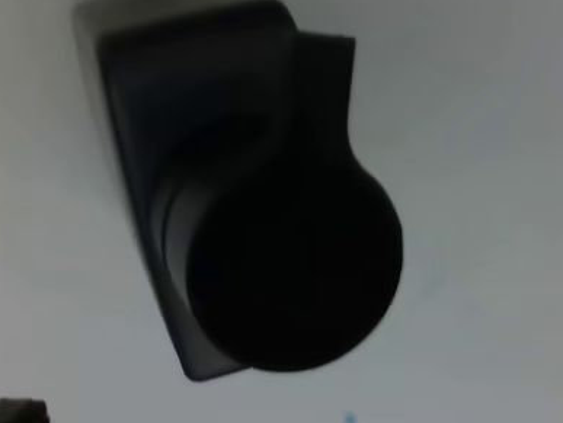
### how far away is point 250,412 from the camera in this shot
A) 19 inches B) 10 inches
B

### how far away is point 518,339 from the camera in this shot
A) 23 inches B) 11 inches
B

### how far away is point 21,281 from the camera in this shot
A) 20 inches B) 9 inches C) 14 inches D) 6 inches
B

